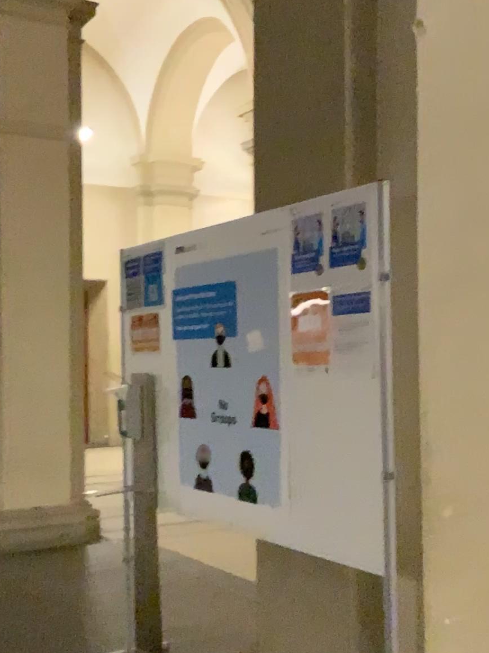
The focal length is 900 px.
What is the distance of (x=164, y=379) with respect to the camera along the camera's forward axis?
3.84m

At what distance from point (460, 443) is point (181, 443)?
1.22m

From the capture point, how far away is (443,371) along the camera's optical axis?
2.97 metres

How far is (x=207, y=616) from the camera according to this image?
15.4 ft

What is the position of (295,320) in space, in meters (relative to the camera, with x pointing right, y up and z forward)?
(0.17, 0.02, 2.99)

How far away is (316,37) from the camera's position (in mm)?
3103

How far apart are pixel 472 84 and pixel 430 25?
25cm

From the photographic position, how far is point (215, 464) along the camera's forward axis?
3492 millimetres

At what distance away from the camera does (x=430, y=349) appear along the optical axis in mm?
2939

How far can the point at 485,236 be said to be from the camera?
3098mm

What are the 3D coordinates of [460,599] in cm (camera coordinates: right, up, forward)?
(71, -89, 298)

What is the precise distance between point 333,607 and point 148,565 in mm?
1173

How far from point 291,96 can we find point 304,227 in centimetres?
53

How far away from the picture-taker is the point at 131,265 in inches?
160

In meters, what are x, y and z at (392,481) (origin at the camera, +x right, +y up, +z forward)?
(0.45, -0.47, 2.79)

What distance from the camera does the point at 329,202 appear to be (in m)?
2.94
